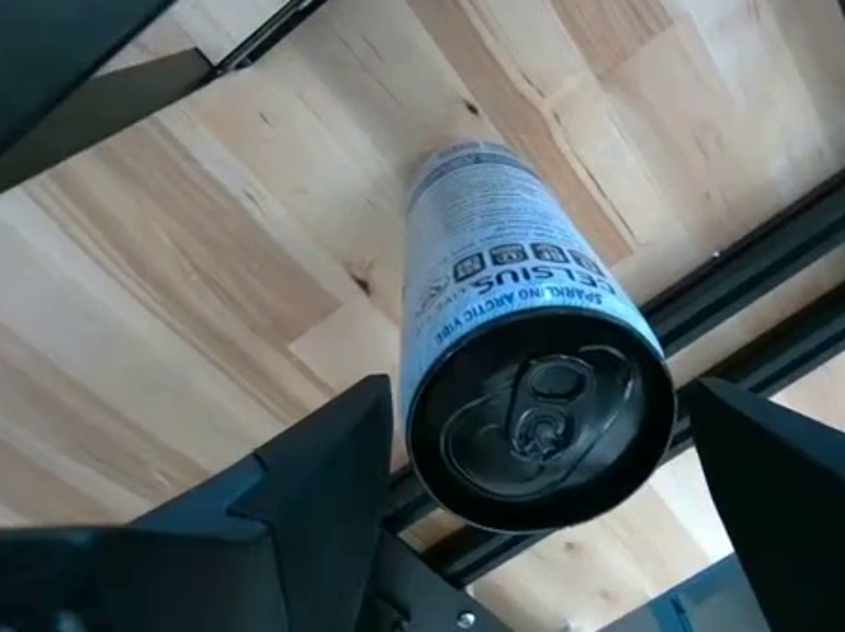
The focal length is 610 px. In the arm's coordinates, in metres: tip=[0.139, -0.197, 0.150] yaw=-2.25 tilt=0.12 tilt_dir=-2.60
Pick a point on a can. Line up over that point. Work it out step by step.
Can: pixel (536, 388)
Going straight down, the gripper lands at: (548, 373)
Gap right in the picture ≈ -0.002 m
Gap up in the picture ≈ -0.003 m
Picture right, in the arm's axes = (cos(yaw), sin(yaw)) = (cos(-2.25), sin(-2.25)) = (-0.628, -0.778)
Picture up, in the arm's axes = (-sin(yaw), cos(yaw)) = (0.778, -0.628)
Move = gap right × picture right + gap up × picture up = -0.002 × (-0.628, -0.778) + (-0.003) × (0.778, -0.628) = (-0.001, 0.003) m
Target = tip + move = (0.139, -0.197) + (-0.001, 0.003) = (0.138, -0.194) m
Length of the move = √((-0.001)² + 0.003²) = 0.003 m
Lined up already (within 0.02 m)? 0.003 < 0.02, so yes
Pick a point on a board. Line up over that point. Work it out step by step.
Board: pixel (138, 312)
Going straight down, the gripper lands at: (548, 373)
Gap right in the picture ≈ -0.149 m
Gap up in the picture ≈ -0.047 m, ignoring height (the point only appears above the landing spot because of the viewpoint)
Picture right, in the arm's axes = (cos(yaw), sin(yaw)) = (cos(-2.25), sin(-2.25)) = (-0.628, -0.778)
Picture up, in the arm's axes = (-sin(yaw), cos(yaw)) = (0.778, -0.628)
Move = gap right × picture right + gap up × picture up = -0.149 × (-0.628, -0.778) + (-0.047) × (0.778, -0.628) = (0.057, 0.145) m
Target = tip + move = (0.139, -0.197) + (0.057, 0.145) = (0.196, -0.052) m
Length of the move = √(0.057² + 0.145²) = 0.156 m
Lined up already (within 0.02 m)? 0.156 ≥ 0.02, so no
